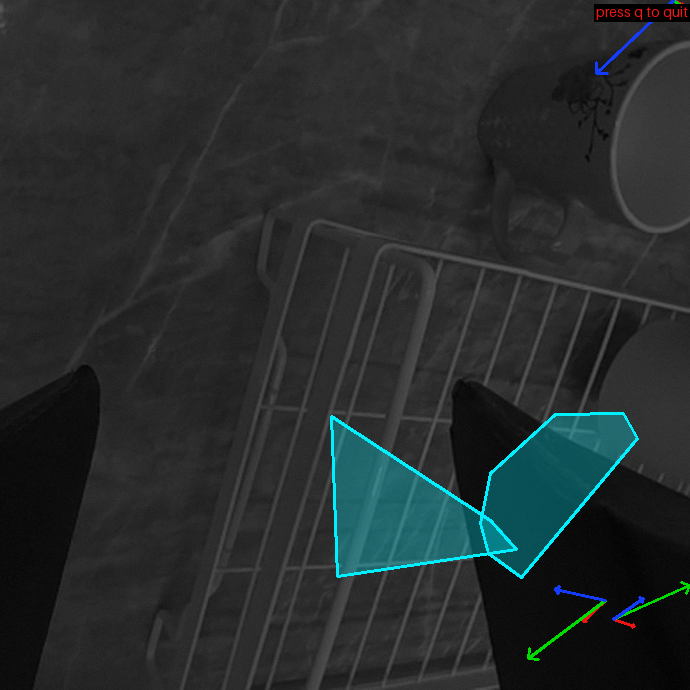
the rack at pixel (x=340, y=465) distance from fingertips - 0.263 m
